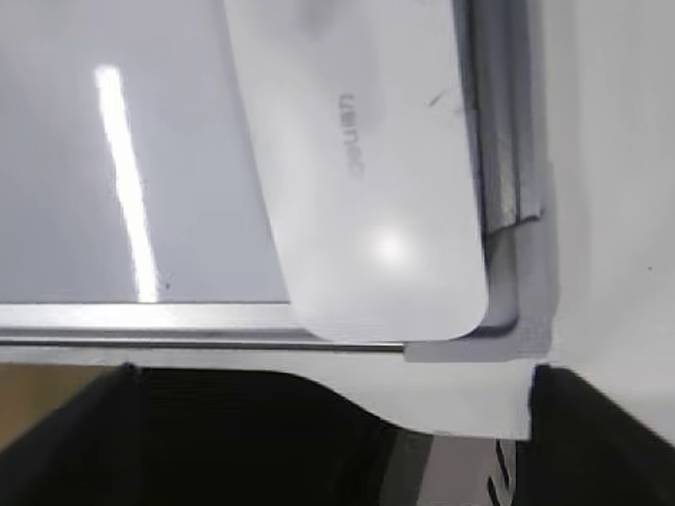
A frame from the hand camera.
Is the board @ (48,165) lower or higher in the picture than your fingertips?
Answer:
Higher.
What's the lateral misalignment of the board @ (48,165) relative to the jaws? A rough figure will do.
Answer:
Left: 10 cm.
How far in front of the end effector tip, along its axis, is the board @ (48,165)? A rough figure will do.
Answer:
About 16 cm.
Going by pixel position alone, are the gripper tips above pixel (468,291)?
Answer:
No.
